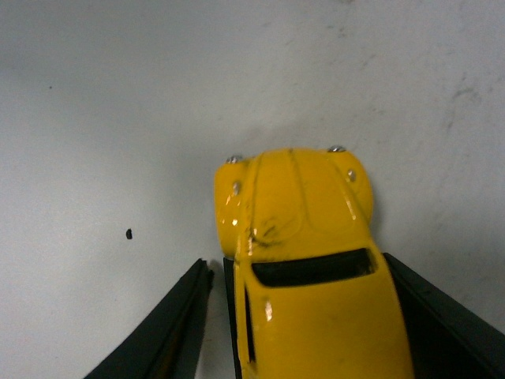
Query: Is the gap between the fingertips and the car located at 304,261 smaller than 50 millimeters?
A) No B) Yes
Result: B
